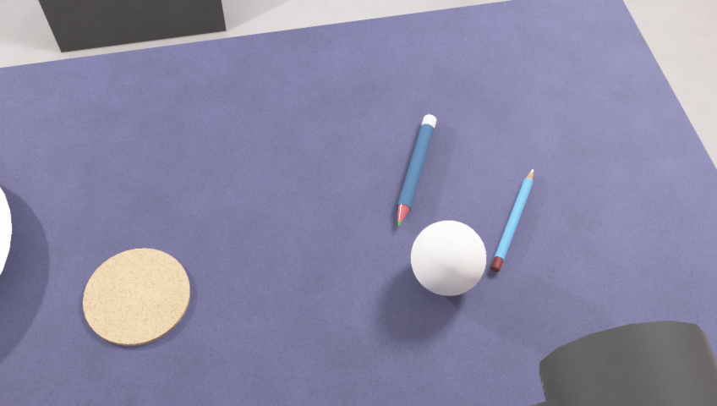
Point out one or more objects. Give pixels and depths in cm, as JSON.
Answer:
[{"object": "coaster", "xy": [136, 297], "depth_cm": 67.5}, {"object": "pen", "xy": [512, 223], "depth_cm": 72.1}]

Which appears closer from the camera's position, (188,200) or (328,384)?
(328,384)

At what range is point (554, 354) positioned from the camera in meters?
0.363

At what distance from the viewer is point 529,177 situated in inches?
29.57

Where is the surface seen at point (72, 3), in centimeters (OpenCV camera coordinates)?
(-73.6, -51.2, 193.9)

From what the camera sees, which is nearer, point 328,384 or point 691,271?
point 328,384

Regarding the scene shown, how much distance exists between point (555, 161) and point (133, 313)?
1.438 ft

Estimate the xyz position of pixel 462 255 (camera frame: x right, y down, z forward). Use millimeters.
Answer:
(89, 45, 639)

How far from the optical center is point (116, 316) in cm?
66.5

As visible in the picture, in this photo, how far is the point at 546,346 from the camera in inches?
26.21

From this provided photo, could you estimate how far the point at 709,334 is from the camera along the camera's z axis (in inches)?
26.61

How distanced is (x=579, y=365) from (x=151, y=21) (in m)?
1.906

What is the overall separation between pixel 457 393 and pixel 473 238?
0.434 feet

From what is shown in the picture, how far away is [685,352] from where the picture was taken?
34.0cm

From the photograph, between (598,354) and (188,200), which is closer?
(598,354)

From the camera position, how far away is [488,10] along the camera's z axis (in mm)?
884

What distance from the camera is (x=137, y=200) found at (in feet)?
2.404

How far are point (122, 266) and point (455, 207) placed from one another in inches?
12.59
